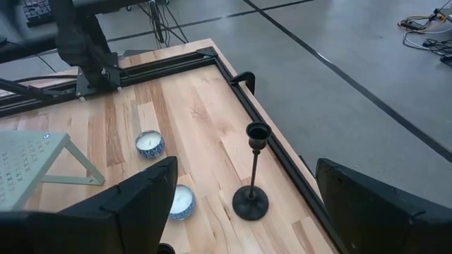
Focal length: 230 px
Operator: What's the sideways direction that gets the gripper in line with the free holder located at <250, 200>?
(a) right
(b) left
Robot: (a)
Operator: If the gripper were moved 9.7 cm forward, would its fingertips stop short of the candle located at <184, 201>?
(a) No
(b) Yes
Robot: (b)
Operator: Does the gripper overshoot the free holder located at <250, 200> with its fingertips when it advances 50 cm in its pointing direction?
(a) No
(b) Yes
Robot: (b)
